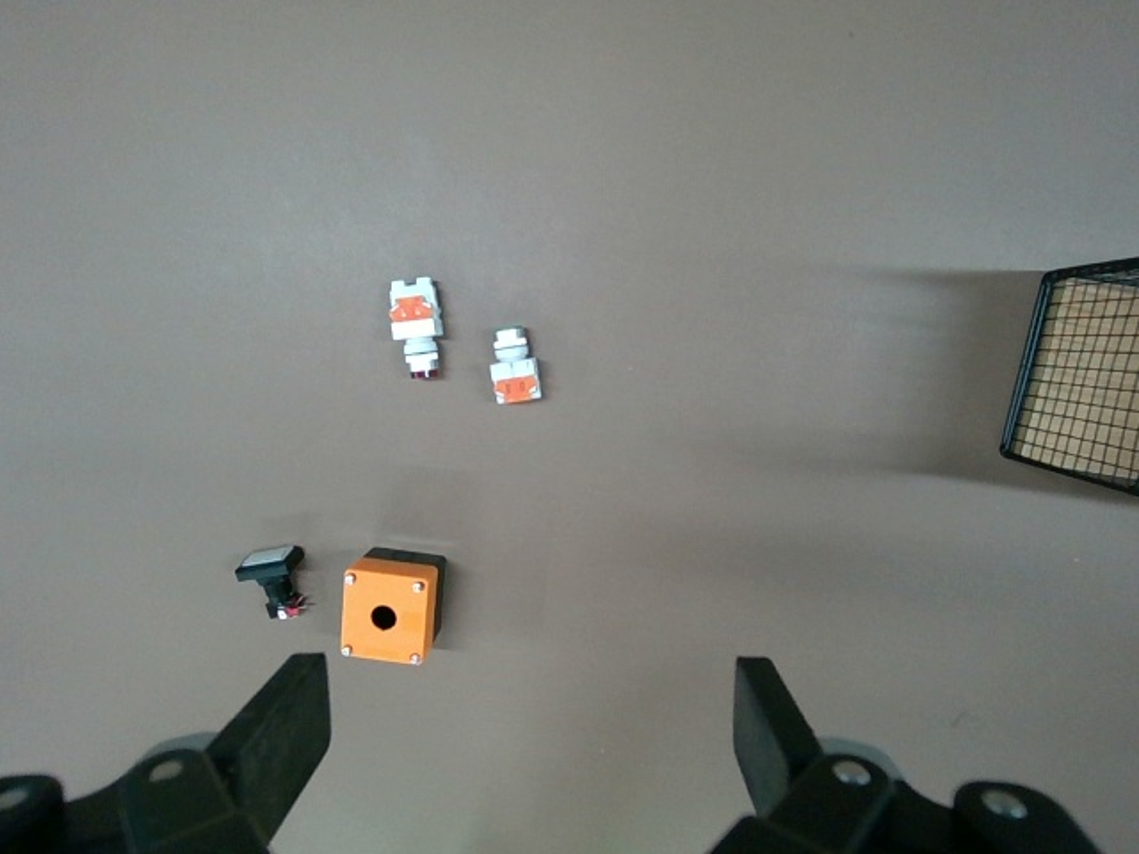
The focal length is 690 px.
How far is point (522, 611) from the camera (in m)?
0.634
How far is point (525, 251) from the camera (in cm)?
58.9
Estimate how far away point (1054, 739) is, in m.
0.625
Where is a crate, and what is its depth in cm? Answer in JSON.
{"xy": [1074, 413], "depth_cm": 55.3}
